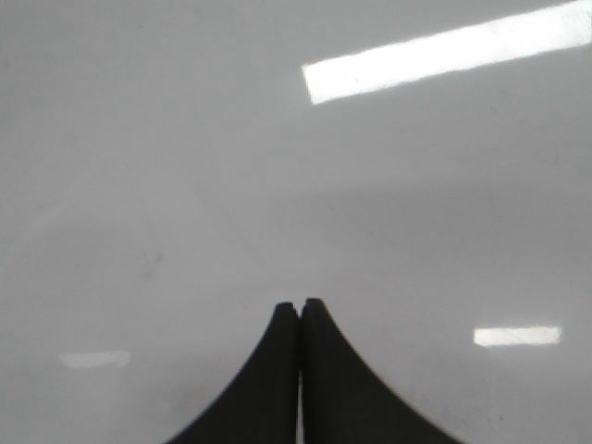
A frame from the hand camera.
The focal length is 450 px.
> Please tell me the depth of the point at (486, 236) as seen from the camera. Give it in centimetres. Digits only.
16.5
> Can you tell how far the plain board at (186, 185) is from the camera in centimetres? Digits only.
20.8
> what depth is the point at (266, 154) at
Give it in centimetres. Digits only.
20.0
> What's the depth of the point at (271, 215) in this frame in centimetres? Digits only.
19.2
